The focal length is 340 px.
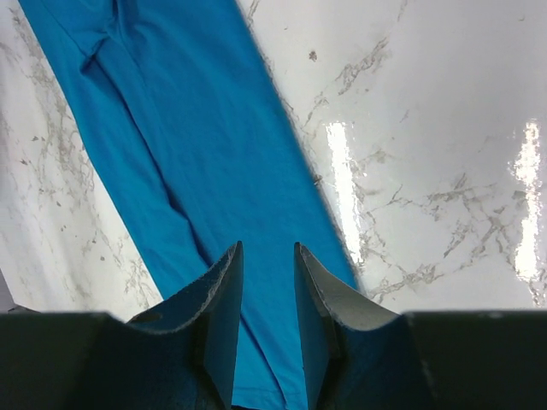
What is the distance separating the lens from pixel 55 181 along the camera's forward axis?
0.450m

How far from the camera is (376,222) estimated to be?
0.226m

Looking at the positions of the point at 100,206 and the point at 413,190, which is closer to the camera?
the point at 413,190

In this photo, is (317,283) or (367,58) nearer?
(317,283)

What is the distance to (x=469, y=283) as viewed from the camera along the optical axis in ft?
0.673

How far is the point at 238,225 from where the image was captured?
0.290m

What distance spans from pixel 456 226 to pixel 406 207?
0.101ft

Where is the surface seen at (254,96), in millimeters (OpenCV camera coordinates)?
(-13, -79, 243)

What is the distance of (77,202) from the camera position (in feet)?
1.424

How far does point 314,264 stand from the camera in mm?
118

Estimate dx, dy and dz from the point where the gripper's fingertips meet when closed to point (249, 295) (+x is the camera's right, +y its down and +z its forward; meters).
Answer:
(-0.018, 0.062, 0.158)

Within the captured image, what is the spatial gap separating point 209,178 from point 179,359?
248 millimetres

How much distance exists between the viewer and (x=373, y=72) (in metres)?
0.199

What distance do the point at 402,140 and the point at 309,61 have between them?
7.9 cm

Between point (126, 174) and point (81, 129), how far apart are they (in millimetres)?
75

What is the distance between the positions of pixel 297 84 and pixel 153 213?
20.6 cm

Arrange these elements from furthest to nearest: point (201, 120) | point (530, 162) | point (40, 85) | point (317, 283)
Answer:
point (40, 85) → point (201, 120) → point (530, 162) → point (317, 283)

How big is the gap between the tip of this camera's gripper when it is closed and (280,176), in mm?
112

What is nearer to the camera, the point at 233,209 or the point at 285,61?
the point at 285,61

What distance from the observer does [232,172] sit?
10.85 inches

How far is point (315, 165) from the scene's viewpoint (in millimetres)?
237

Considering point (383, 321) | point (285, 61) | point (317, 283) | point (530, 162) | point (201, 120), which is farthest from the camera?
point (201, 120)

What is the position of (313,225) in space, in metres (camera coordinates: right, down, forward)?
(0.031, 0.015, 0.250)

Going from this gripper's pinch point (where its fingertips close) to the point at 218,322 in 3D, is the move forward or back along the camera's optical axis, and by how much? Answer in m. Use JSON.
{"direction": "back", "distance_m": 0.069}

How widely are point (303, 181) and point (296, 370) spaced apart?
0.180 meters

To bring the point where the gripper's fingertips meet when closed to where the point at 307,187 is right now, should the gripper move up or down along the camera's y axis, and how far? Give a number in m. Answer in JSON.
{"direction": "up", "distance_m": 0.034}

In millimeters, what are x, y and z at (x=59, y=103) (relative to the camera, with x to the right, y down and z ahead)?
(-249, -120, 388)
